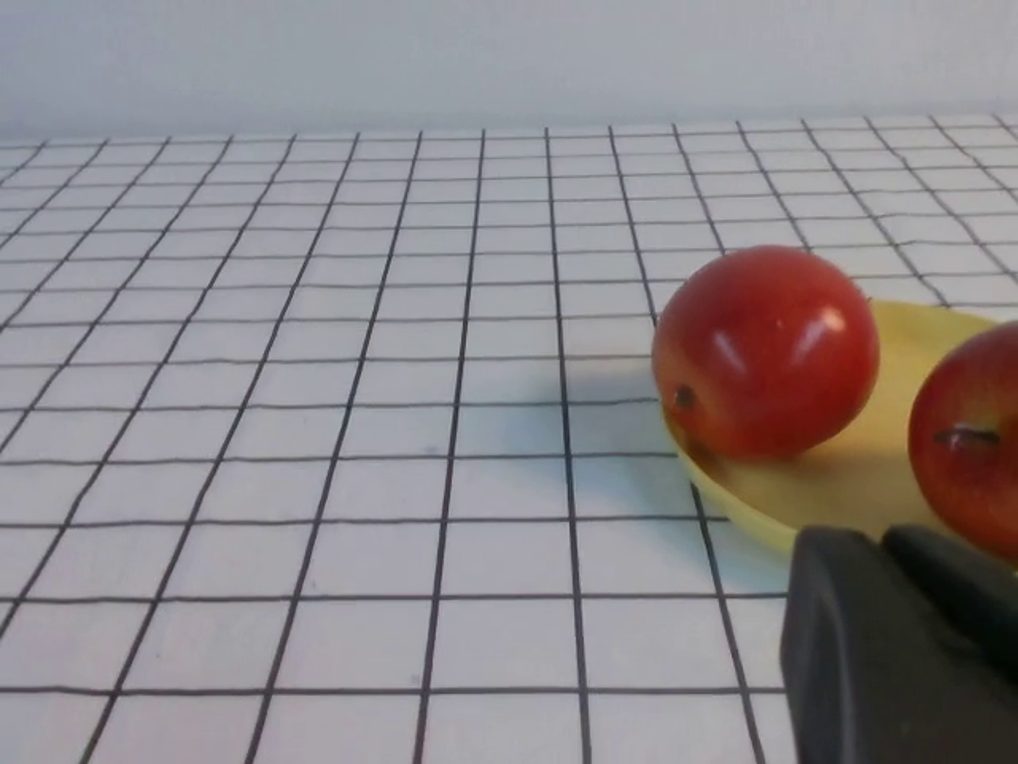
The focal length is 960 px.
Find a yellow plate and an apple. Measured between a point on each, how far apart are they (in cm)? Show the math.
Yellow plate: at (853, 481), depth ≈ 36.6 cm
Apple: at (963, 420), depth ≈ 30.4 cm
Offset across the image ≈ 2.7 cm
Depth offset = 36.6 - 30.4 = 6.2 cm
Straight-line distance = √(offset across the image² + depth offset²) = √(2.7² + 6.2²) = 6.8 cm
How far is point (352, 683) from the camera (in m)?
0.298
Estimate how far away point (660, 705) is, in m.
0.286
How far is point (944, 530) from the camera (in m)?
0.342
